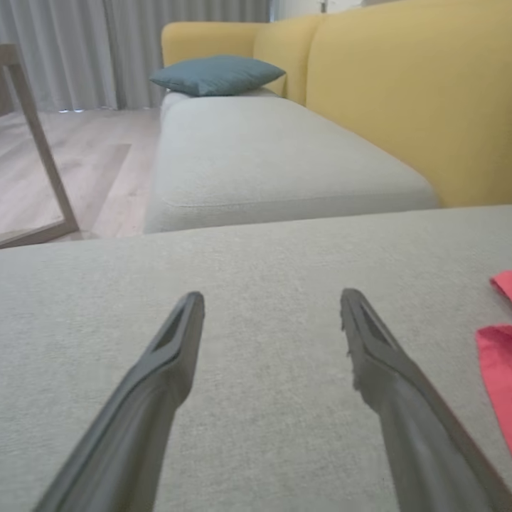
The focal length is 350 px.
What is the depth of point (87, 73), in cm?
306.9
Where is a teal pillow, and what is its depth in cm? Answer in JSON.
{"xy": [221, 75], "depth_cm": 150.9}
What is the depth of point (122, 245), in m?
0.393
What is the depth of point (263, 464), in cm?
18.4
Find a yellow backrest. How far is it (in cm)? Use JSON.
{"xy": [493, 87], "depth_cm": 58.1}
